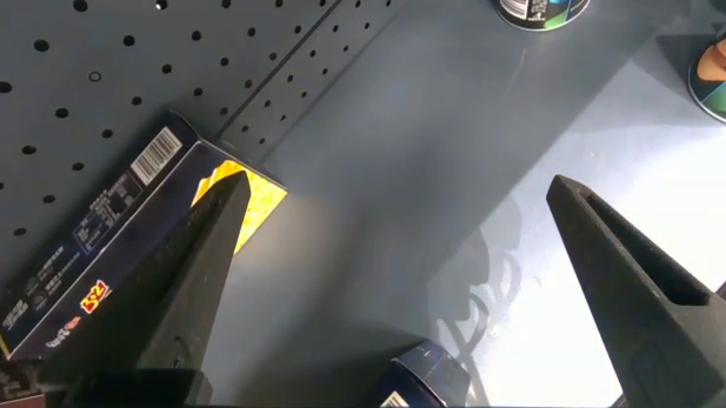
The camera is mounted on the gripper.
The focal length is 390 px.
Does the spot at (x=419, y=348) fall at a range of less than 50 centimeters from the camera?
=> Yes.
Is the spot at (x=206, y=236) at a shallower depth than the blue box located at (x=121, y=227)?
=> Yes.
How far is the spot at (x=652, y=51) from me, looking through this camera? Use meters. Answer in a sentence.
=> The spot at (x=652, y=51) has a depth from the camera of 0.253 meters.
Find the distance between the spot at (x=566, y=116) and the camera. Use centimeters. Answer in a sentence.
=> The estimated depth of the spot at (x=566, y=116) from the camera is 25.3 centimeters.
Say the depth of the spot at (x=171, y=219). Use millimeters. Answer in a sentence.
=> The z-distance from the camera to the spot at (x=171, y=219) is 222 millimeters.
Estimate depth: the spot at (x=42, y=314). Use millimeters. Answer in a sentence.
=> From the lens, the spot at (x=42, y=314) is about 208 millimeters away.
